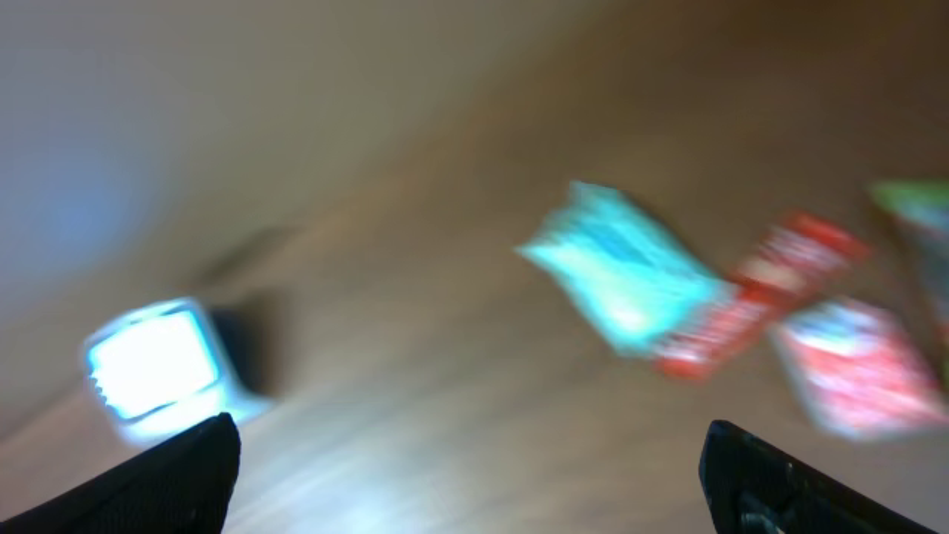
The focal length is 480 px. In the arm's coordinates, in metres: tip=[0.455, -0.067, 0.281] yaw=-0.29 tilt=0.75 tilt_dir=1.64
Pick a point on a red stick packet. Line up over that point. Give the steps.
Red stick packet: pixel (808, 251)
Spot straight below the gripper: (593, 408)
Offset right in the image ≈ 0.158 m
Offset up in the image ≈ 0.110 m
Image right, in the arm's axes = (cos(yaw), sin(yaw)) = (cos(-0.29), sin(-0.29)) = (0.958, -0.286)
Image up, in the arm's axes = (-sin(yaw), cos(yaw)) = (0.286, 0.958)
Move = offset right × image right + offset up × image up = 0.158 × (0.958, -0.286) + 0.110 × (0.286, 0.958) = (0.183, 0.060) m
New position = tip + move = (0.455, -0.067) + (0.183, 0.060) = (0.638, -0.007) m
Length of the move = √(0.183² + 0.060²) = 0.193 m
Lined up before moving (within 0.02 m)? 0.193 ≥ 0.02, so no
